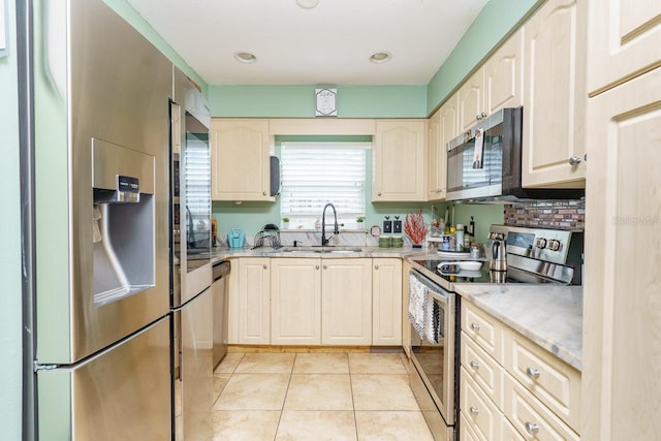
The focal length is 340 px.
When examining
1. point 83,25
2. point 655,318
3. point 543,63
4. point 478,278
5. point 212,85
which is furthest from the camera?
point 212,85

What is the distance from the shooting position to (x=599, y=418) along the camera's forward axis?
703mm

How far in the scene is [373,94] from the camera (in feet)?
10.8

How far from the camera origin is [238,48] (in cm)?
259

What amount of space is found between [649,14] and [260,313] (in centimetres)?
293

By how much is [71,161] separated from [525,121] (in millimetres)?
1730

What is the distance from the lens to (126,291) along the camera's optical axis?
3.39 feet

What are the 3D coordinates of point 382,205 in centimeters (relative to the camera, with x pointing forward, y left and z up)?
(359, -55, 16)

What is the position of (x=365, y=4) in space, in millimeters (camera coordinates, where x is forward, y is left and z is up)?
(2061, -210, 1312)

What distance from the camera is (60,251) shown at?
2.53ft

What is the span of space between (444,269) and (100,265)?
1.74m

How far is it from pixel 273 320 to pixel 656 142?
2838 millimetres

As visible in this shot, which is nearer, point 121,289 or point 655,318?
point 655,318

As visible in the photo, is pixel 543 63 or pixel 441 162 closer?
pixel 543 63

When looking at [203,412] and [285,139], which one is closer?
[203,412]

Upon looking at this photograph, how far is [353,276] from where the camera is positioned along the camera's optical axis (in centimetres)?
299

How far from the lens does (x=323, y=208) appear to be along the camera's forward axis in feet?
12.0

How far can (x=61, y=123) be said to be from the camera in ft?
2.53

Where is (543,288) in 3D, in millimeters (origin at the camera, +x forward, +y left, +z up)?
(1510, -950, -304)

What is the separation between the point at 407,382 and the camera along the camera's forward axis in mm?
2504

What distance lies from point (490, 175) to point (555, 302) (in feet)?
2.49

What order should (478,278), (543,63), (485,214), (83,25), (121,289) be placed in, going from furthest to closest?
(485,214), (478,278), (543,63), (121,289), (83,25)

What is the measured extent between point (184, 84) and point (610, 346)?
1.53m
